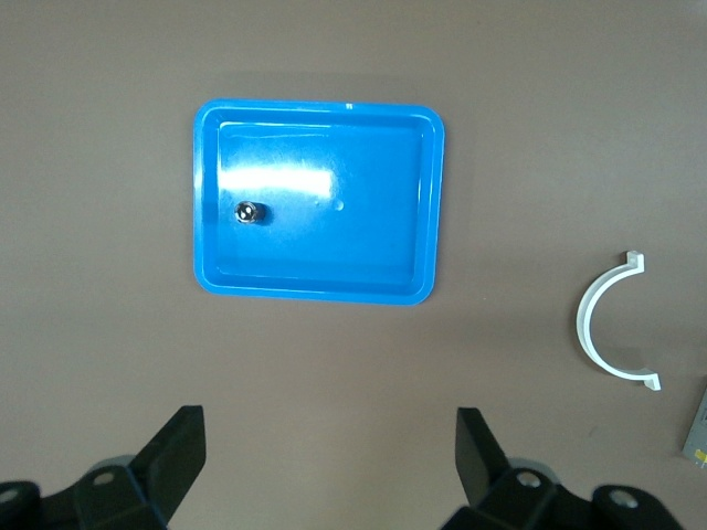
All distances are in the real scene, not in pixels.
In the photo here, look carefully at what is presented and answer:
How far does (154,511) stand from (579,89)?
0.65 meters

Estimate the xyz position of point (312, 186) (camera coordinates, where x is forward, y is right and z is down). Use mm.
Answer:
(601, -63, -118)

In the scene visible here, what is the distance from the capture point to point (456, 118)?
0.58 m

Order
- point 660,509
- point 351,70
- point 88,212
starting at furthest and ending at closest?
point 88,212, point 351,70, point 660,509

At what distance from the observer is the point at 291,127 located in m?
0.59

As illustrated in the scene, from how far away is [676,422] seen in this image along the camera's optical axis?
24.48 inches

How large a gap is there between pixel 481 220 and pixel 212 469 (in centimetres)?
55.9

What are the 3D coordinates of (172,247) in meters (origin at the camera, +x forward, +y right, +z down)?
(0.623, -0.269, -0.032)

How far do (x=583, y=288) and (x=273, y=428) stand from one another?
501 millimetres

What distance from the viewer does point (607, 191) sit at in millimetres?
581

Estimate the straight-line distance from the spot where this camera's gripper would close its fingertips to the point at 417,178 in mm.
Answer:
477

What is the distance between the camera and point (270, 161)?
1.967 ft

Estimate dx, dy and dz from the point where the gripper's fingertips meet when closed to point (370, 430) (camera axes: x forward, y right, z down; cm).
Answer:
(48.3, 3.1, 18.1)

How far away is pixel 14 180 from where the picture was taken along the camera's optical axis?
0.62 metres

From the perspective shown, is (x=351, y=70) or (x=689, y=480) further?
(x=689, y=480)

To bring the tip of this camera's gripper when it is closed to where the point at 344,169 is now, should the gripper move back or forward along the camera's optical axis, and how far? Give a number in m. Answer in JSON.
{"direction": "forward", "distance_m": 0.432}

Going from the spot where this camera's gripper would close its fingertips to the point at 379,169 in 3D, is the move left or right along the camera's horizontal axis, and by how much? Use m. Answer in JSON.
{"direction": "right", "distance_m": 0.041}

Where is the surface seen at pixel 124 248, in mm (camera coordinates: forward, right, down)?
(627, -343, -31)

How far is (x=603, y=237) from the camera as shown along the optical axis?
1.936ft

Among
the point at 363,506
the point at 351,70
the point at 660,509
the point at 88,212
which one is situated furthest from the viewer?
the point at 363,506

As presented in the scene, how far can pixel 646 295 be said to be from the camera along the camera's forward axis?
59.8 centimetres

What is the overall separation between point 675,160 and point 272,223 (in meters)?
0.56

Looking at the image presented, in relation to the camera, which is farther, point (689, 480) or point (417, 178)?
point (689, 480)

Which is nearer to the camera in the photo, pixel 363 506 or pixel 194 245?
pixel 194 245

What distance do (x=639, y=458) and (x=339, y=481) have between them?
45.1 cm

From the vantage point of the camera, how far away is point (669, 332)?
0.60 metres

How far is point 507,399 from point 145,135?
2.126ft
